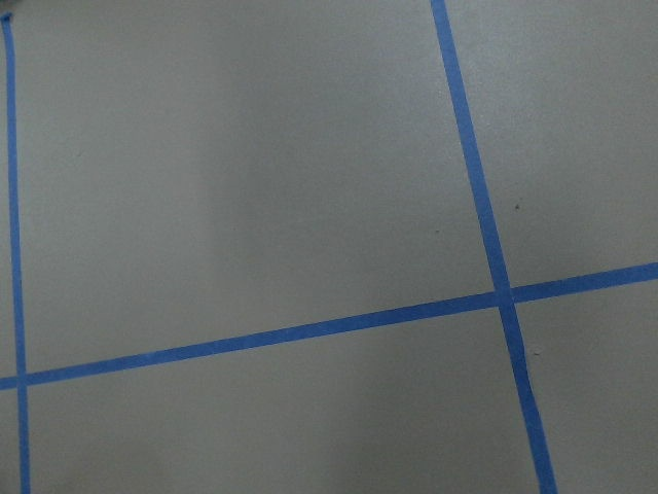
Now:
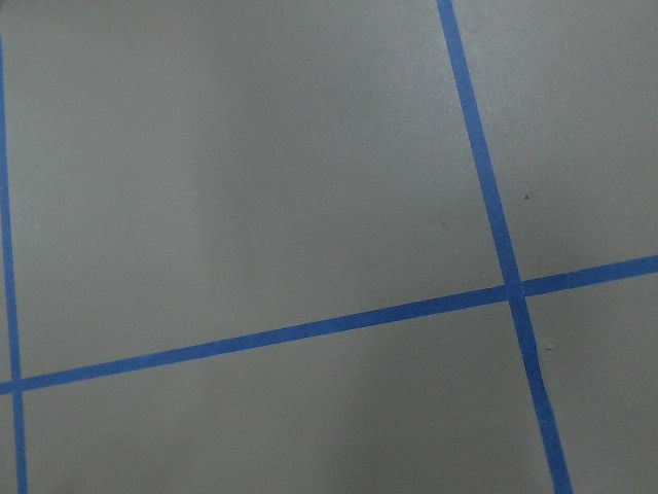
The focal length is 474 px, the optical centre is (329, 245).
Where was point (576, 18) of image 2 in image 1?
[568, 35]
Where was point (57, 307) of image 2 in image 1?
[62, 305]
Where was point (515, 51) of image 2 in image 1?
[509, 66]
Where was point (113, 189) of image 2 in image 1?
[119, 192]
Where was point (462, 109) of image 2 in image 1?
[456, 121]
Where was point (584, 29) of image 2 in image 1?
[575, 46]
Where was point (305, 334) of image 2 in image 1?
[302, 336]
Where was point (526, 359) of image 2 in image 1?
[514, 363]
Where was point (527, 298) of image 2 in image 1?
[517, 305]
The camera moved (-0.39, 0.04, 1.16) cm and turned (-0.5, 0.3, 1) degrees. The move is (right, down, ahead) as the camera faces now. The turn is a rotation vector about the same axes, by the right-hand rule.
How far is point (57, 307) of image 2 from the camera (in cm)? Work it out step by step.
Match in image 1: (62, 305)
Lens distortion: small
With the camera's turn undone = (62, 305) rotated by (0.5, -0.3, -1) degrees = (60, 306)
Disparity in x = 60 − 57 = 3 px, too small to triangulate
Depth by eye ≈ 39.1 cm
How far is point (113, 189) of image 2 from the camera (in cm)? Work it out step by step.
Match in image 1: (119, 192)
Lens distortion: small
With the camera's turn undone = (119, 192) rotated by (0.5, -0.3, -1) degrees = (115, 191)
Disparity in x = 115 − 113 = 2 px, too small to triangulate
Depth by eye ≈ 39.2 cm
